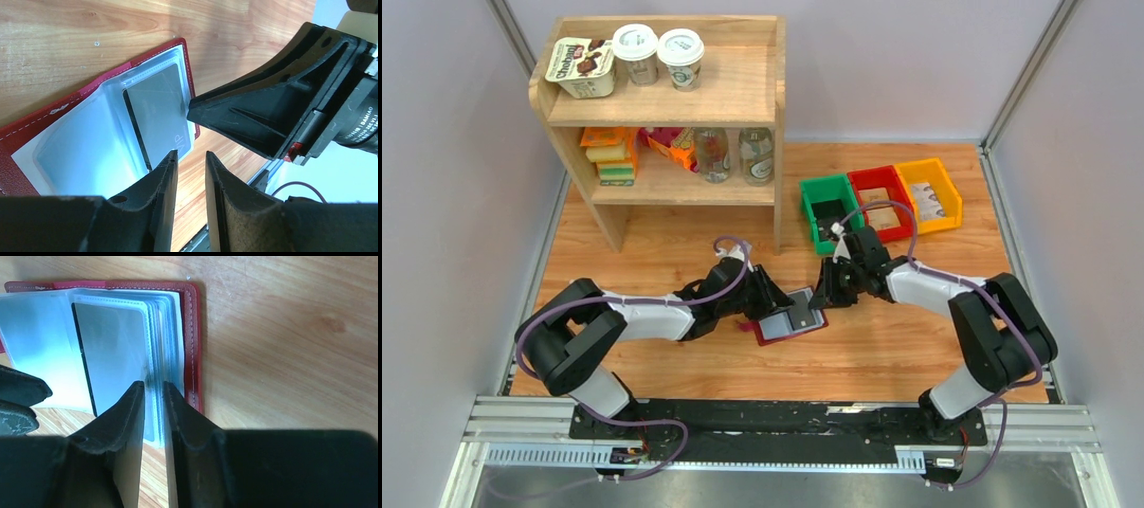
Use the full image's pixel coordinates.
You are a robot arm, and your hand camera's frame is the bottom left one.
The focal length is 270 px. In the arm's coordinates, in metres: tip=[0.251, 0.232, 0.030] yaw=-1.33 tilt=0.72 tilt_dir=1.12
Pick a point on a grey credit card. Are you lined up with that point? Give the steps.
Grey credit card: at (110, 350)
Where the gripper would land if lowered straight down: (148, 384)
Offset right in the picture ≈ -0.026 m
Offset up in the picture ≈ 0.015 m
Picture right, in the arm's axes = (cos(yaw), sin(yaw)) = (cos(-1.33), sin(-1.33)) = (0.238, -0.971)
Picture up, in the arm's axes = (-sin(yaw), cos(yaw)) = (0.971, 0.238)
Move = offset right × picture right + offset up × picture up = -0.026 × (0.238, -0.971) + 0.015 × (0.971, 0.238) = (0.008, 0.029) m
Target = tip + move = (0.251, 0.232) + (0.008, 0.029) = (0.259, 0.261) m
Length of the move = √(0.008² + 0.029²) = 0.030 m
Lined up (within 0.02 m)? 0.030 ≥ 0.02, so no
